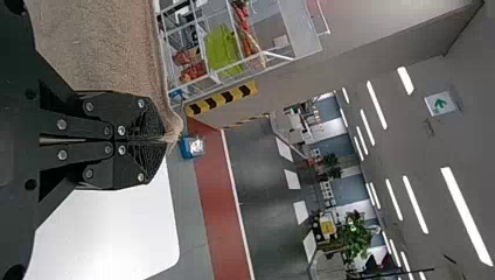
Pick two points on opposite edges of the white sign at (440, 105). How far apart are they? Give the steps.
True size: about 22.8 cm
Opposite edges: (437, 93), (443, 113)
Size in the image = sqrt((443 - 437)^2 + (113 - 93)^2) = 21 px
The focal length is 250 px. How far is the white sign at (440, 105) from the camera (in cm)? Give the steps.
Distance = focal length * true size / size in the image = 250 * 22.8 / 21 = 271.4 cm
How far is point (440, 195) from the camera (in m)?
3.980
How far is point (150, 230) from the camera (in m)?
0.646
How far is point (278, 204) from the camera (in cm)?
509.9
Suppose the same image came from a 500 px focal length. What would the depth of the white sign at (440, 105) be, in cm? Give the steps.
Distance = focal length * true size / size in the image = 500 * 22.8 / 21 = 542.9 cm
